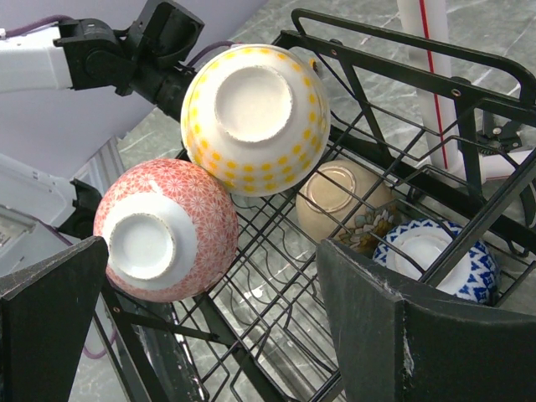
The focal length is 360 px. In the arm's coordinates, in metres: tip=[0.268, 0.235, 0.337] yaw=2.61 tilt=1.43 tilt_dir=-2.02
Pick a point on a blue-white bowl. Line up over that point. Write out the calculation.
Blue-white bowl: at (419, 238)
Where the gripper would land: (381, 349)
Error right in the image ≈ 0.068 m
Error up in the image ≈ 0.082 m
Image right, in the arm's axes = (cos(yaw), sin(yaw)) = (cos(2.61), sin(2.61)) = (-0.862, 0.507)
Image up, in the arm's axes = (-sin(yaw), cos(yaw)) = (-0.507, -0.862)
Move = error right × image right + error up × image up = 0.068 × (-0.862, 0.507) + 0.082 × (-0.507, -0.862) = (-0.100, -0.036) m
Goal = tip + move = (0.268, 0.235) + (-0.100, -0.036) = (0.168, 0.199) m
Length of the move = √((-0.100)² + (-0.036)²) = 0.106 m
Lined up to begin with (within 0.02 m)? 0.106 ≥ 0.02, so no
